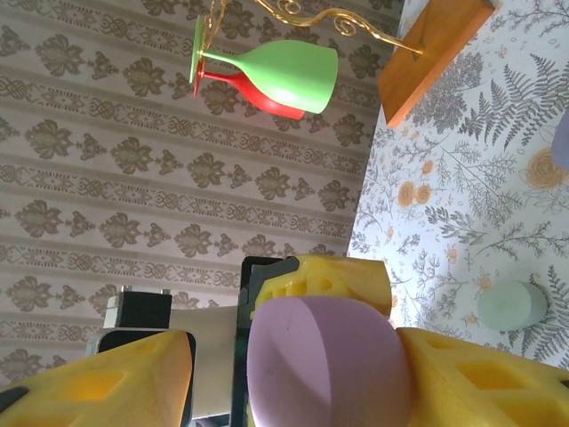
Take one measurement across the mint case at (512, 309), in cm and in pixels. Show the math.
Real size ~ 4.3 cm
Opposite edges: (509, 281), (515, 330)
Apparent size = sqrt((515 - 509)**2 + (330 - 281)**2) = 49 px
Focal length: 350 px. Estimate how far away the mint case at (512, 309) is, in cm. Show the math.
Distance from the camera = focal length * real size / apparent size = 350 * 4.3 / 49 = 30.7 cm
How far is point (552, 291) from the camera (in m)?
0.30
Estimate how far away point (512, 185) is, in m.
0.36
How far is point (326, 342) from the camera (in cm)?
7.3
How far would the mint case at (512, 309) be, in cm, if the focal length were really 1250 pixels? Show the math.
Distance from the camera = focal length * real size / apparent size = 1250 * 4.3 / 49 = 109.7 cm
